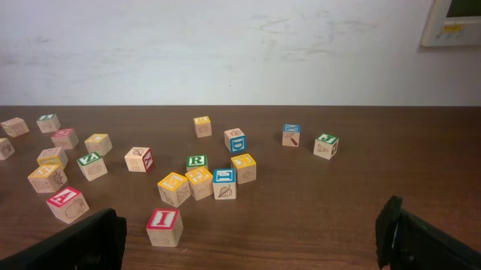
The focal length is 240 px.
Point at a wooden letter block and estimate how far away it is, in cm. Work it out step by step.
Location: (174, 190)
Edges: (164, 178), (184, 200)
Apparent size = sqrt((184 - 164)**2 + (200 - 178)**2) = 30 px
Physical size ~ 4.1 cm
Depth = focal length * physical size / apparent size = 240 * 4.1 / 30 = 32.8 cm
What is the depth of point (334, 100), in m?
0.60
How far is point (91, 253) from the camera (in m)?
0.07
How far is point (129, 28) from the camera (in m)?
0.56
